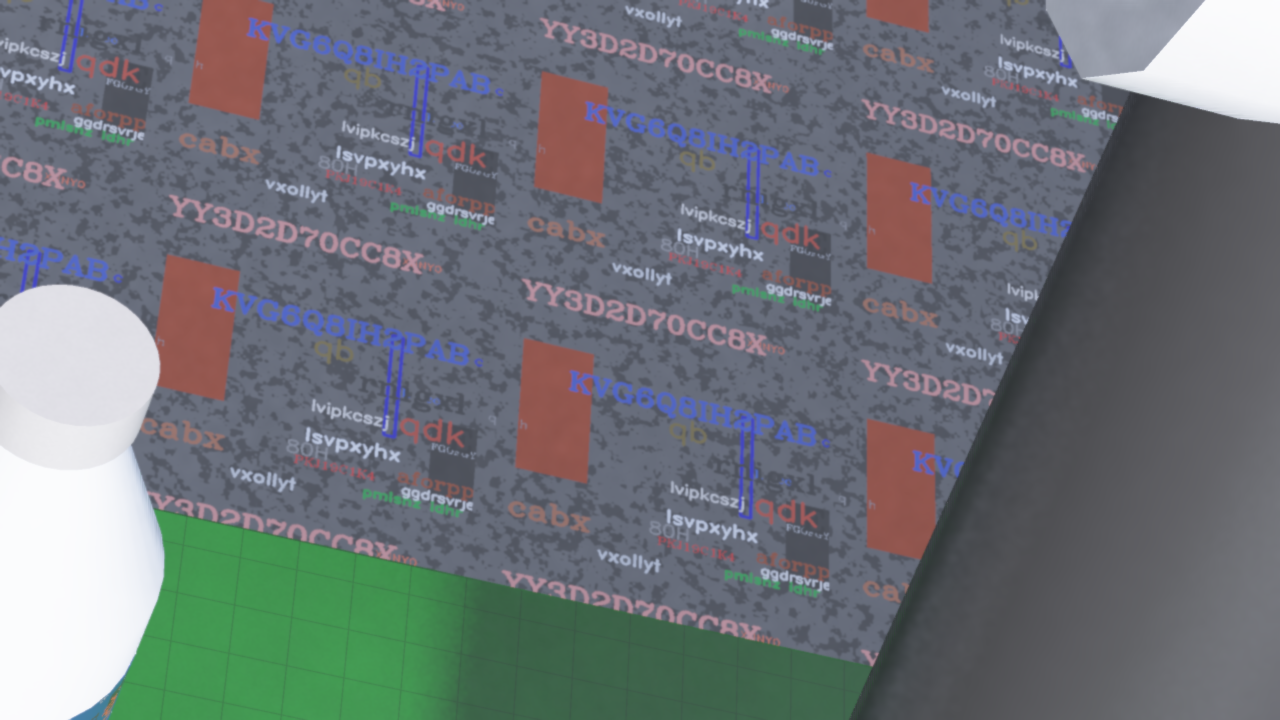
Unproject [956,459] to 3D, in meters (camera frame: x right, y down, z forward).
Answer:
(0.155, 0.049, 2.027)

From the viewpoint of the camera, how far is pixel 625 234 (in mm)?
2047

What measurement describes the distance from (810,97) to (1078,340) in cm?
156.4

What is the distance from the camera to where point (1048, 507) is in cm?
59.5

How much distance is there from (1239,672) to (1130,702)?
17mm

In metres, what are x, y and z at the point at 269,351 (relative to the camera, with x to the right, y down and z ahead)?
(-0.173, -0.004, 1.931)

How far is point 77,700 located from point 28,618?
27 mm

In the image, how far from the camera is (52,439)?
2.290 ft

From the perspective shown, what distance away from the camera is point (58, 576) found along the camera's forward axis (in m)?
0.721

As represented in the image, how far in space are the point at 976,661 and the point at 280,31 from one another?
4.851 feet

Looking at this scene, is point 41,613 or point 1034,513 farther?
point 41,613

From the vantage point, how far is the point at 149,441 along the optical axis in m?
1.877

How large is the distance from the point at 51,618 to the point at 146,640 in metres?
0.176

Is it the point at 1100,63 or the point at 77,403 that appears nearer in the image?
the point at 1100,63

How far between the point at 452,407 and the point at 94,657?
1.210 m

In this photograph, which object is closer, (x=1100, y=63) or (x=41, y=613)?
(x=1100, y=63)

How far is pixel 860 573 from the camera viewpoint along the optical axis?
1.963 m

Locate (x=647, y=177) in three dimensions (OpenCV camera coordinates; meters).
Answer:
(0.004, -0.092, 2.075)

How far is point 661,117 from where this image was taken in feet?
6.902

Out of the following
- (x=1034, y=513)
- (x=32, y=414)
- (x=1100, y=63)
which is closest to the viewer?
(x=1100, y=63)

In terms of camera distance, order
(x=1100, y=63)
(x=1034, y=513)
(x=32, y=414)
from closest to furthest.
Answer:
(x=1100, y=63) < (x=1034, y=513) < (x=32, y=414)

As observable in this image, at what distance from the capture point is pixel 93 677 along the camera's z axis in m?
0.742

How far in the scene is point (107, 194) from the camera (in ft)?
6.421
